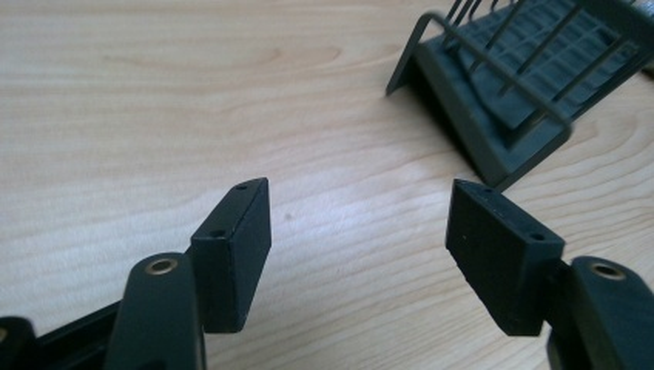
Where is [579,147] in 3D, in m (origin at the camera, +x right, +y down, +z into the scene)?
(0.183, -0.028, 0.241)

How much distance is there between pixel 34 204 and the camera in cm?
13.7

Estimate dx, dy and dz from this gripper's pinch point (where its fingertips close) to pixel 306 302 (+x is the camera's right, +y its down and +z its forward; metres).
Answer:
(-0.019, 0.043, 0.031)

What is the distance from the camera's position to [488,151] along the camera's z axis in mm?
189

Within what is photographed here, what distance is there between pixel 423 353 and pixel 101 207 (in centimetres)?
15.3

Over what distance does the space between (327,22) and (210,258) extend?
0.737ft

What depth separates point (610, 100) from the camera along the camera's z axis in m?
0.282

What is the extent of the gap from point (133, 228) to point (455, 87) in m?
0.176

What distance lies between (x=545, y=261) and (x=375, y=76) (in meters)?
0.184

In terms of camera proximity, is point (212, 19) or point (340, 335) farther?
point (212, 19)

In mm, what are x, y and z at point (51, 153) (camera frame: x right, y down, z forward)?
(-123, -14, 149)

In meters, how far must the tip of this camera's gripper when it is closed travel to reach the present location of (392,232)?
0.066

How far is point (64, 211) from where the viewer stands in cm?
13.8

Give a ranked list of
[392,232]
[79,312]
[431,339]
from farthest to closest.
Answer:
[392,232] → [431,339] → [79,312]

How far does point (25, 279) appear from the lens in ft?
0.405

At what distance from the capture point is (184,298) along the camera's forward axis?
5.6cm

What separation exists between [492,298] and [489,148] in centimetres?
13.1

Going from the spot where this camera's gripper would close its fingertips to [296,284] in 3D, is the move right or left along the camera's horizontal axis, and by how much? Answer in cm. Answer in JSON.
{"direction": "left", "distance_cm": 2.3}

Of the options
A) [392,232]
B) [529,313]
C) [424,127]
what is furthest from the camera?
[424,127]

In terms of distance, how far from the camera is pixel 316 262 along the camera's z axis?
0.154m

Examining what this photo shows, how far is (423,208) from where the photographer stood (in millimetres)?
184

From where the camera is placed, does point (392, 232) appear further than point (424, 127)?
No

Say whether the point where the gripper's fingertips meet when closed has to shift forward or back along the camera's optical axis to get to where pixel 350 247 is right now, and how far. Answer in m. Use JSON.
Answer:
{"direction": "forward", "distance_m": 0.049}

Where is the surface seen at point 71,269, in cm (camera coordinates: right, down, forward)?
(-9.9, 3.2, 12.9)

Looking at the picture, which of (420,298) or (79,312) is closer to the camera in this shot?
(79,312)

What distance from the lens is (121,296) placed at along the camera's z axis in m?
0.128

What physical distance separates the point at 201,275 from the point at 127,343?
21 millimetres
